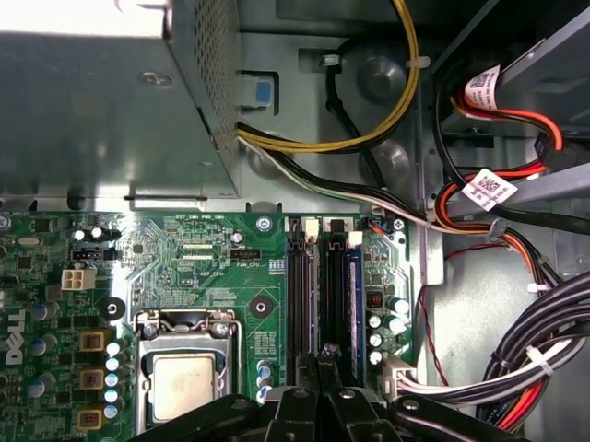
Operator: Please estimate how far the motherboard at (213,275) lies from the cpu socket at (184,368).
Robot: 1.9 in
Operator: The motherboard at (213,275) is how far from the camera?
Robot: 7.5 in
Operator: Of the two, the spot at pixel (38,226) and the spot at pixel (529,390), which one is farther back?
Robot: the spot at pixel (38,226)
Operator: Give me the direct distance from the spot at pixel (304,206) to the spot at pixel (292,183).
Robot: 0.6 in
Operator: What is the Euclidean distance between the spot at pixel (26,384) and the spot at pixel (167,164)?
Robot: 5.6 in
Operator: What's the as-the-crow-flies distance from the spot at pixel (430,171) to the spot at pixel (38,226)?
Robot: 8.4 in
